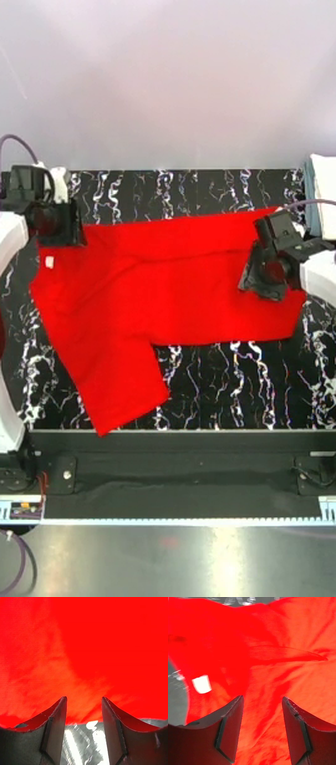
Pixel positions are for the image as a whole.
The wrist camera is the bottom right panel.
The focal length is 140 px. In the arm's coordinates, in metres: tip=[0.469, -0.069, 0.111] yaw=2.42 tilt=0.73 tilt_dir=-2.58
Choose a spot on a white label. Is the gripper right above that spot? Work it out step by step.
White label: at (202, 684)
Where the gripper would land: (250, 684)
Error right in the image ≈ -0.079 m
Error up in the image ≈ 0.001 m
Image right, in the arm's axes = (cos(yaw), sin(yaw)) = (cos(2.42), sin(2.42)) = (-0.751, 0.661)
Image up, in the arm's axes = (-sin(yaw), cos(yaw)) = (-0.661, -0.751)
Move = error right * image right + error up * image up = -0.079 * (-0.751, 0.661) + 0.001 * (-0.661, -0.751) = (0.059, -0.053) m
Goal = tip + move = (0.469, -0.069) + (0.059, -0.053) = (0.528, -0.122) m
Distance to move = sqrt(0.059^2 + (-0.053)^2) = 0.079 m
Lined up (within 0.02 m)? 0.079 >= 0.02, so no
